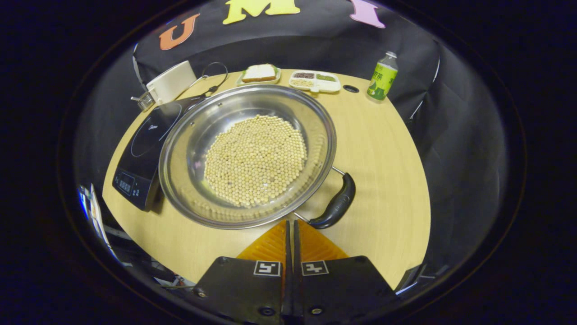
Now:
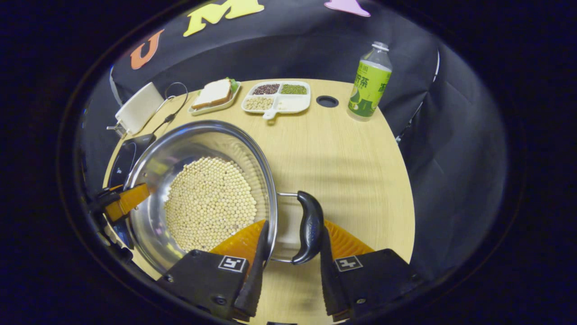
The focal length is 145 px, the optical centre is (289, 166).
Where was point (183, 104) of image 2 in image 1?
[224, 80]
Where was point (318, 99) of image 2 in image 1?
[344, 86]
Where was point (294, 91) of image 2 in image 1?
[326, 79]
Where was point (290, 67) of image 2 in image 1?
[317, 62]
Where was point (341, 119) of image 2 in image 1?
[362, 101]
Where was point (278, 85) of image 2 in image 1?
[313, 74]
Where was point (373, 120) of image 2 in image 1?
[386, 104]
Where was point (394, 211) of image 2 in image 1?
[405, 157]
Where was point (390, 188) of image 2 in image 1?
[400, 143]
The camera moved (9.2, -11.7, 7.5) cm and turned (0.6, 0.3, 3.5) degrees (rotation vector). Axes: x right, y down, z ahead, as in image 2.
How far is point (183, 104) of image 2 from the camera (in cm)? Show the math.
In image 1: (224, 80)
Lens distortion: too large to triangulate
Depth by eye: about 37.5 cm
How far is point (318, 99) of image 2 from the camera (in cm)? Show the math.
In image 1: (344, 86)
Lens distortion: too large to triangulate
Depth by eye: about 32.5 cm
